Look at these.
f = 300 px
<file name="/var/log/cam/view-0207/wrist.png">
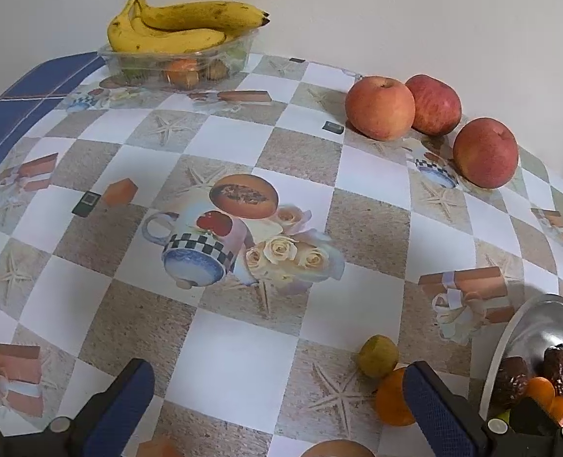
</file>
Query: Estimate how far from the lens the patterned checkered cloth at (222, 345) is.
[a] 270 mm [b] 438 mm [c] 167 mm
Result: c
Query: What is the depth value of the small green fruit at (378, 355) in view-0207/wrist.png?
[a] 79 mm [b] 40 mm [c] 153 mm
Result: c
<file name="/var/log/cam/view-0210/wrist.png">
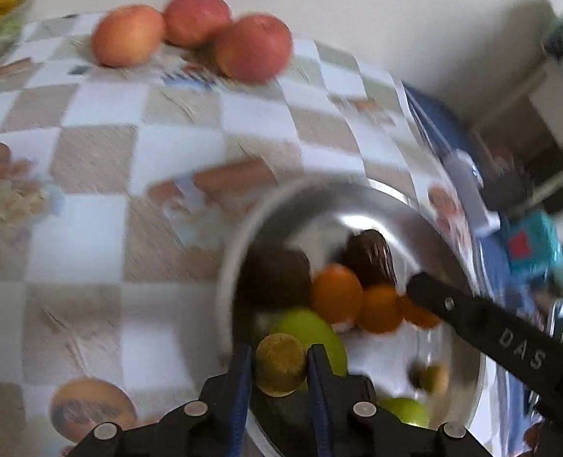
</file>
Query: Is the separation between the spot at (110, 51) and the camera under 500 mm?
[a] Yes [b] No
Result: a
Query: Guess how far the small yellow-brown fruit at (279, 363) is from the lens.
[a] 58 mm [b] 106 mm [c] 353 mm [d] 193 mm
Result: b
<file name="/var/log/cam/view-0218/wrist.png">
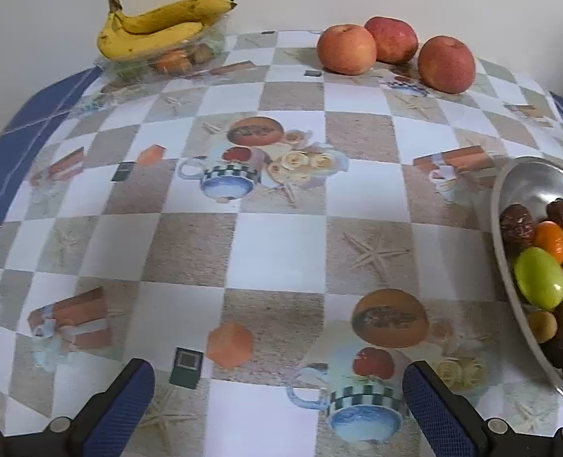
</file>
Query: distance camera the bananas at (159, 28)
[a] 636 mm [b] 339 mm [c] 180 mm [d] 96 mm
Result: b
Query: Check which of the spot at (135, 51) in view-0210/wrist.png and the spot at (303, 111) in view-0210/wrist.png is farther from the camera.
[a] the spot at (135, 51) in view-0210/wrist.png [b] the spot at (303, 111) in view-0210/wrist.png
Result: b
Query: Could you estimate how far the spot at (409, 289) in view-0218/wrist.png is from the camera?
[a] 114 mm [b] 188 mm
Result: b
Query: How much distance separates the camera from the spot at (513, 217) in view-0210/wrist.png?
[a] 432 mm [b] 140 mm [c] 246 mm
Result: a
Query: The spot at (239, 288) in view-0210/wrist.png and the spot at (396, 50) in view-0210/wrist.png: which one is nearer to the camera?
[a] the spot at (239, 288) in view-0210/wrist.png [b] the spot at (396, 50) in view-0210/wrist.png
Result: a
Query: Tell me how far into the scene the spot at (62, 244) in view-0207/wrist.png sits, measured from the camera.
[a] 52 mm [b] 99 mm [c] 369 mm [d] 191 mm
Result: d
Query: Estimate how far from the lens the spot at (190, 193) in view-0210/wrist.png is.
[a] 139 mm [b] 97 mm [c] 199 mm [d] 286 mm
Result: c
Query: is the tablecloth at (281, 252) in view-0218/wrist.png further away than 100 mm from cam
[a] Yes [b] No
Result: a
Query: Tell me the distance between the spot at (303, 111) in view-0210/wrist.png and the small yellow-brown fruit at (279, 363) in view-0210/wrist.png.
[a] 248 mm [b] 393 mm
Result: a
